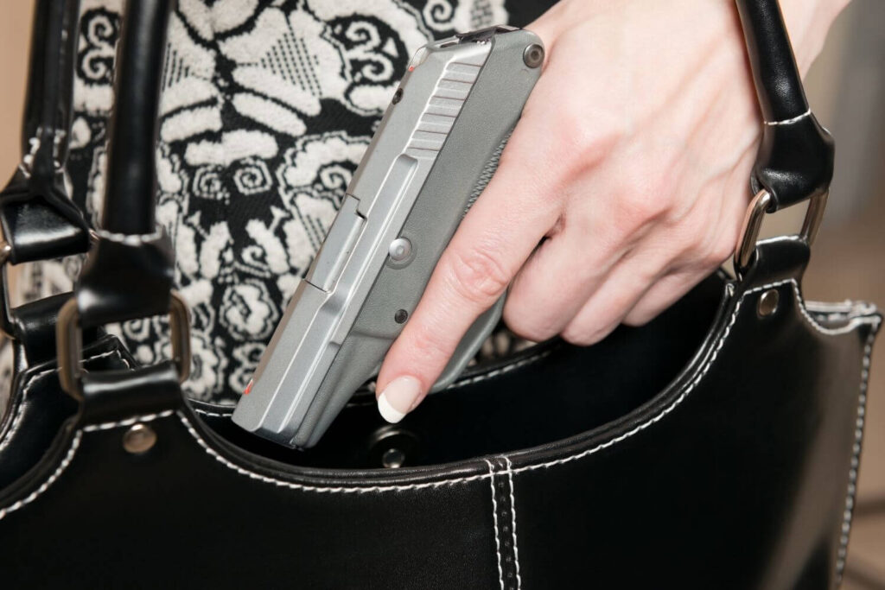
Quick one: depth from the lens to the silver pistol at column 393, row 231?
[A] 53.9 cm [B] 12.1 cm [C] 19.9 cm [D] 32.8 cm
[D]
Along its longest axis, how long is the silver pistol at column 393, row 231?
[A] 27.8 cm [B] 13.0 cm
[B]
